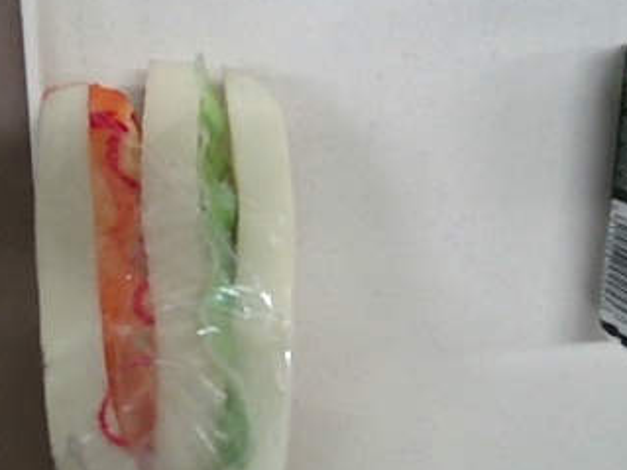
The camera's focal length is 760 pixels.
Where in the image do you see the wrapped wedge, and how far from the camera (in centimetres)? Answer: (162, 384), 13 cm
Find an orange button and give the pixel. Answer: can't see any orange button
